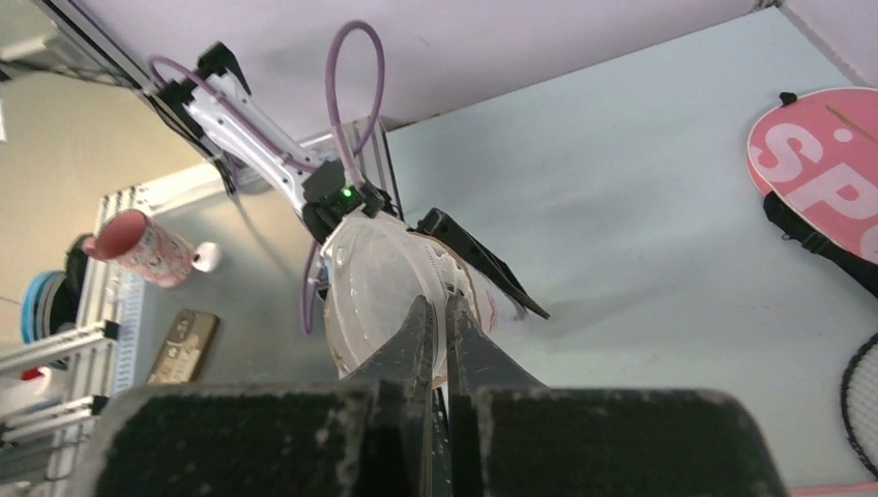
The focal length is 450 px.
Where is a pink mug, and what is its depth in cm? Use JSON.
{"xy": [136, 243], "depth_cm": 65.6}
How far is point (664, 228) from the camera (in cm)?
62.1
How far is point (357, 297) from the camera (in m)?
0.172
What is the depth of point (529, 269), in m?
0.636
